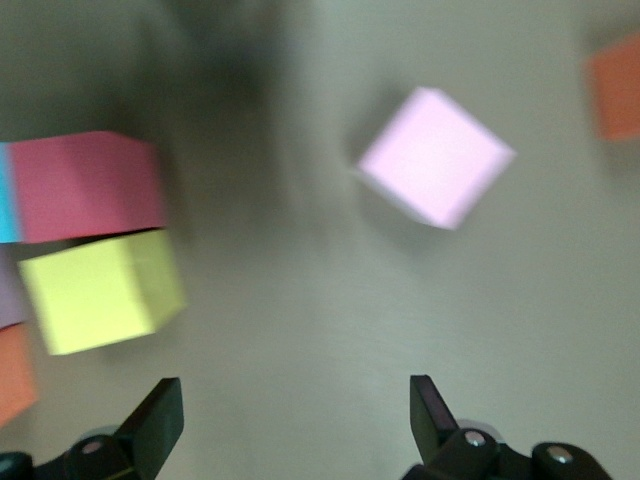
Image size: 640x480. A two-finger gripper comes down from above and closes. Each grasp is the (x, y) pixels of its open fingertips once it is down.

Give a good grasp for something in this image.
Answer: [[370, 123], [469, 203]]

